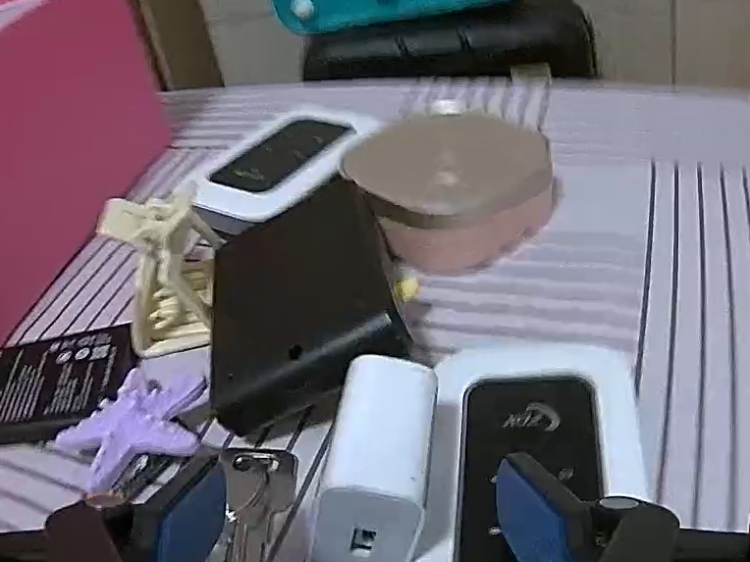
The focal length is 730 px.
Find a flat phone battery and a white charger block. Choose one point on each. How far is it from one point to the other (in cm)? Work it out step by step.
Flat phone battery: pixel (50, 384), depth ~ 25.4 cm
White charger block: pixel (372, 483), depth ~ 15.7 cm
Difference in the image plane ~ 11.7 cm
Depth difference = 25.4 - 15.7 = 9.7 cm
Total distance = sqrt(difference in the image plane**2 + depth difference**2) = sqrt(11.7**2 + 9.7**2) = 15.2 cm
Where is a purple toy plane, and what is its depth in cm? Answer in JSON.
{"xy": [133, 424], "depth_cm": 21.6}
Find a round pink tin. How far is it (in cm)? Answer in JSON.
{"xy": [451, 193], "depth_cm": 26.1}
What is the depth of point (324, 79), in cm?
87.5
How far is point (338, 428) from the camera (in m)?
0.17
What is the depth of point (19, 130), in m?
0.28
